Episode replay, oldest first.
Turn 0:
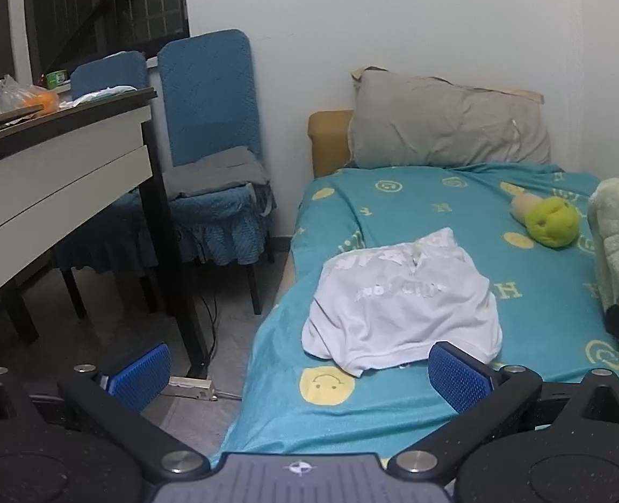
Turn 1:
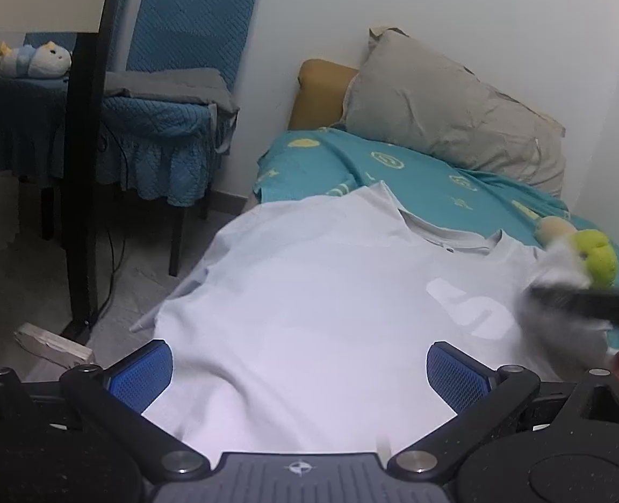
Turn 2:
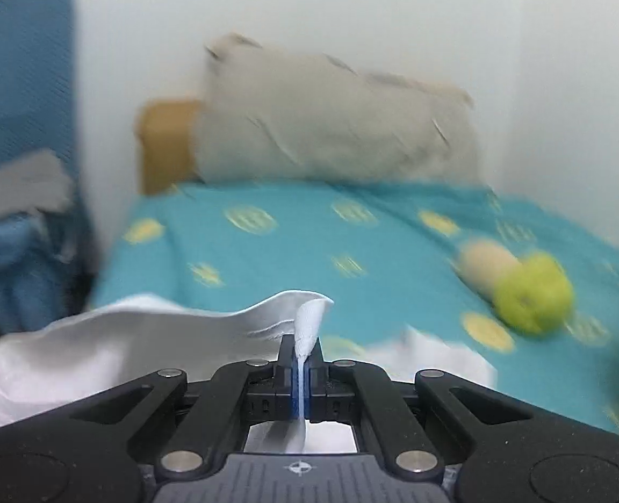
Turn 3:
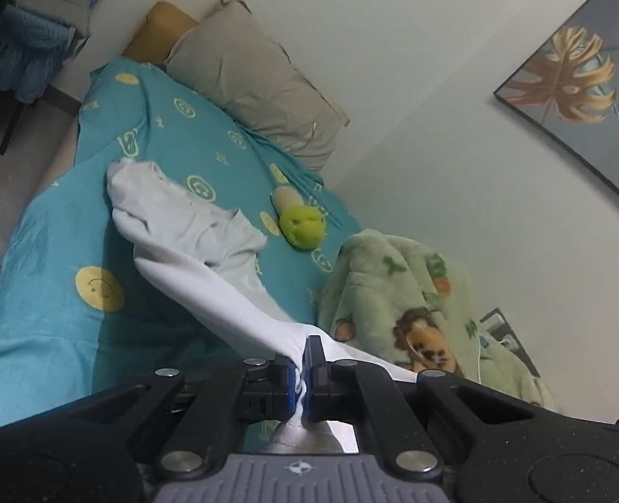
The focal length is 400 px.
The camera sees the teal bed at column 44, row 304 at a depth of 14.7 in.
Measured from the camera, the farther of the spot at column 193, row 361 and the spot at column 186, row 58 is the spot at column 186, row 58.
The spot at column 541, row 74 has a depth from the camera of 47.9 in.
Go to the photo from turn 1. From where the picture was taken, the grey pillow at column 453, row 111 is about 37.7 in away.
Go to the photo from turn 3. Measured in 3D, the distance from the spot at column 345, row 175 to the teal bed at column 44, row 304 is 61.9 in.
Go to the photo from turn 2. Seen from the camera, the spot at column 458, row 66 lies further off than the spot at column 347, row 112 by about 8.0 in.
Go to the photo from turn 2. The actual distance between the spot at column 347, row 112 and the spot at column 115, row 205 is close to 25.5 in.
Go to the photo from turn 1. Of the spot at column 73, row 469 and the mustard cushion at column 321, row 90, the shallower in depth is the spot at column 73, row 469.
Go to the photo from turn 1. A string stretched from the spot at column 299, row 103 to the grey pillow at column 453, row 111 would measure 16.4 in.
